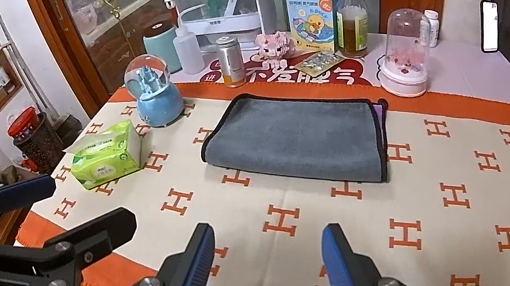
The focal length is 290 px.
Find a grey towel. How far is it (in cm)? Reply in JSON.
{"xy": [304, 139], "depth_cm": 47.5}
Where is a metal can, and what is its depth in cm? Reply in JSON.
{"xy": [229, 49], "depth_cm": 57.4}
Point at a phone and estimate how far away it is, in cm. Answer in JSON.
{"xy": [489, 14], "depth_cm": 55.5}
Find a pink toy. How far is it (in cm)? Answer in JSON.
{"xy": [275, 47], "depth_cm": 63.6}
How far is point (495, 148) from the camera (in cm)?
40.1
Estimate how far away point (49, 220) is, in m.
0.449
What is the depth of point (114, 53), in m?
1.160
